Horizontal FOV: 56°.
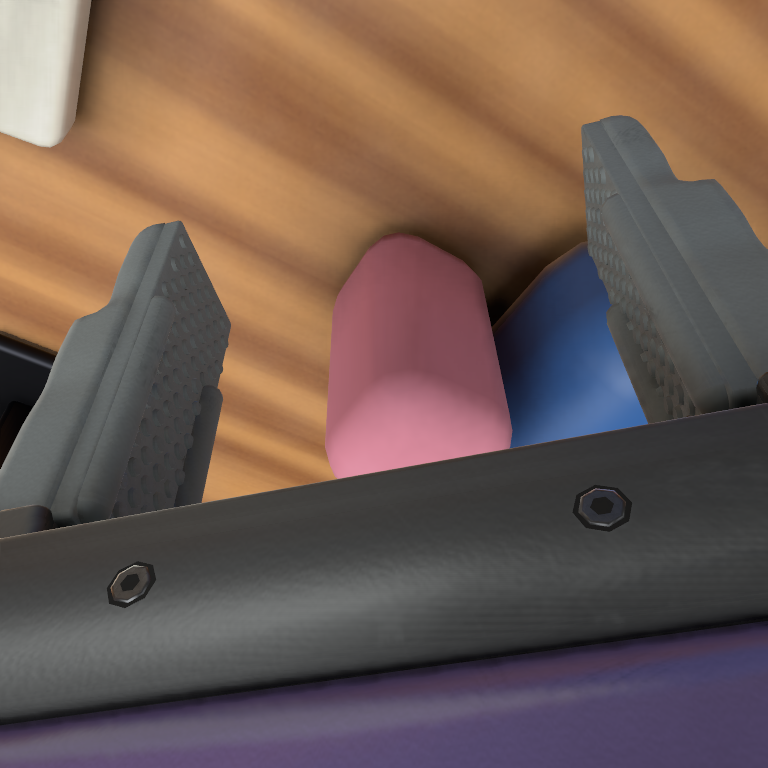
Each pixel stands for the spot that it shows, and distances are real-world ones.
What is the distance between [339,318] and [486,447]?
0.259ft

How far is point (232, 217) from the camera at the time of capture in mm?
265

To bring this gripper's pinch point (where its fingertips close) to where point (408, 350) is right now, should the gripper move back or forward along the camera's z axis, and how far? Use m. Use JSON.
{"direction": "forward", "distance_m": 0.059}

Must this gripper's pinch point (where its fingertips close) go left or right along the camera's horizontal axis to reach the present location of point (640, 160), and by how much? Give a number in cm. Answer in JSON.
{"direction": "right", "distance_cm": 4.1}

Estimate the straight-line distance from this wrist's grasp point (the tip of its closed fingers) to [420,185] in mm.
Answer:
115

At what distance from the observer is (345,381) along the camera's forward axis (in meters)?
0.22

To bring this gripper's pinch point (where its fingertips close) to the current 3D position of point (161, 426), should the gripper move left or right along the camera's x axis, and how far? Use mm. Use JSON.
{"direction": "left", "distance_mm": 38}

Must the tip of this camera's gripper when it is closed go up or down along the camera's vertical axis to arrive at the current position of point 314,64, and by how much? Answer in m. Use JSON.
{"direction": "up", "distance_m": 0.070}

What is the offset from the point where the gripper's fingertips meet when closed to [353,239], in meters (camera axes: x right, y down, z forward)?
(-0.013, -0.023, 0.122)

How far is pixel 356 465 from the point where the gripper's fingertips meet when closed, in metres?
0.08

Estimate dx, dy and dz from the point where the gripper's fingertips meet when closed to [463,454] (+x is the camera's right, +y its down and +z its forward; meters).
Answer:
(0.022, 0.051, 0.056)

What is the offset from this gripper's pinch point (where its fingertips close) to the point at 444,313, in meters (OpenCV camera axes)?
(0.018, 0.009, 0.080)

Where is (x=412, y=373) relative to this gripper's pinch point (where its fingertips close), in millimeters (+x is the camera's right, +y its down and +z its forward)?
(7, 28, 52)

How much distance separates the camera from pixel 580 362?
0.23 meters

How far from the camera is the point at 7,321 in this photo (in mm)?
295

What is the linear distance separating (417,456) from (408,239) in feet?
0.29

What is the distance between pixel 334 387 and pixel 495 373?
51 millimetres

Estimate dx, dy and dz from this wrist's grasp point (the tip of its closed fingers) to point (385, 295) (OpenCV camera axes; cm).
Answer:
(-0.1, 0.3, 8.1)

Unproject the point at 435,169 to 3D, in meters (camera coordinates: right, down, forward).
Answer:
(0.018, -0.075, 0.254)

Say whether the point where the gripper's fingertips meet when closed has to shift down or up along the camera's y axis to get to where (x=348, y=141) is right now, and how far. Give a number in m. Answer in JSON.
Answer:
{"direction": "up", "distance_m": 0.051}
